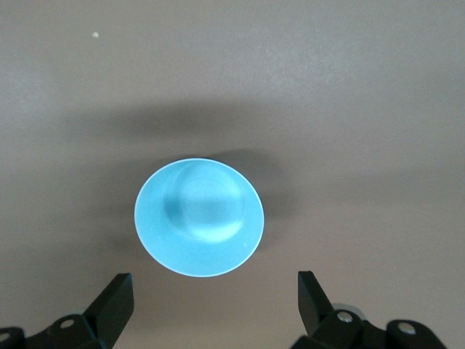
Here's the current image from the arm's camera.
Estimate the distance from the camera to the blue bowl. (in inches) 12.3 in
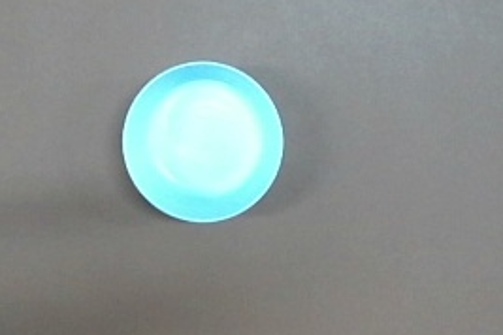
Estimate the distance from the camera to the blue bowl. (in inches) 23.0 in
